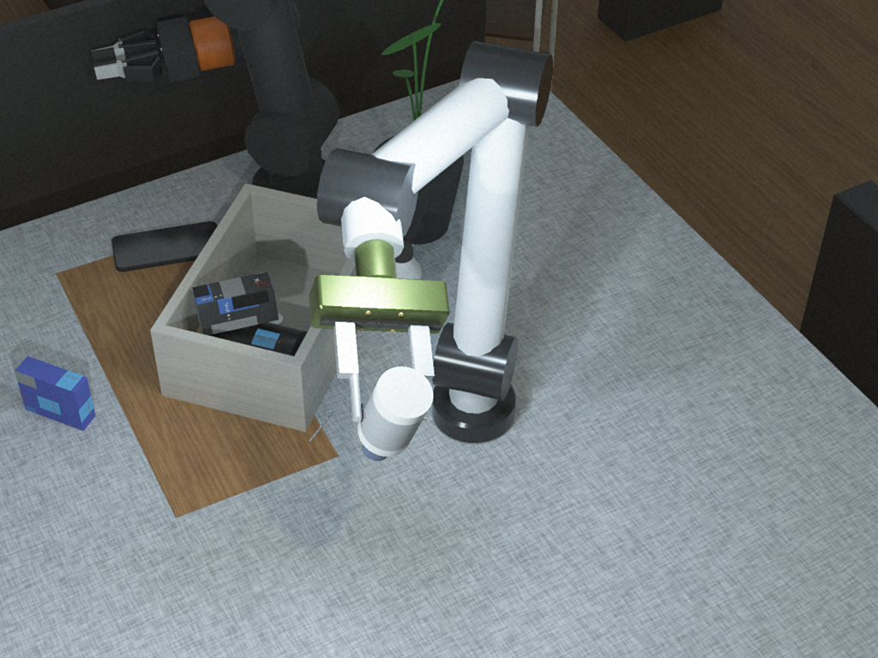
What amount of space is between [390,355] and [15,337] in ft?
1.661

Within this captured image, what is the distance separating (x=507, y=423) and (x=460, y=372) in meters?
0.112

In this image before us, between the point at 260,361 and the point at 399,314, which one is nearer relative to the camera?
the point at 399,314

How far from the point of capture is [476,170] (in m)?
1.734

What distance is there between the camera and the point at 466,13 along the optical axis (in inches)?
100.71

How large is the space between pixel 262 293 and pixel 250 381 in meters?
0.112

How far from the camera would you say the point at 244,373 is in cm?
188.9

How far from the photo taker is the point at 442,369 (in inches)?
73.19

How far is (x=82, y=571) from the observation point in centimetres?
177.7

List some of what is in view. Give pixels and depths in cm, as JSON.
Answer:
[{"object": "bottle", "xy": [394, 412], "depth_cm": 142.6}, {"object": "phone", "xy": [161, 246], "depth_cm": 216.5}]

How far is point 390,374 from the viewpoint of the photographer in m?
1.446

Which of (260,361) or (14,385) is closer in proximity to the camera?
(260,361)

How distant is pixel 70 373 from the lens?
189.9 cm

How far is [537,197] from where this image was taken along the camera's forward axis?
2262mm

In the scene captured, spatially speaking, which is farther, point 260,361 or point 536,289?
point 536,289

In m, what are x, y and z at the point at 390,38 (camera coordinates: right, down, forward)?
(-0.080, -0.478, 2.509)

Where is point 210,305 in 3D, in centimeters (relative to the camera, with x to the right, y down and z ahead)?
(-28.5, -2.9, 190.0)

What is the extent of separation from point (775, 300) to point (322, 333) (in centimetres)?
164.2
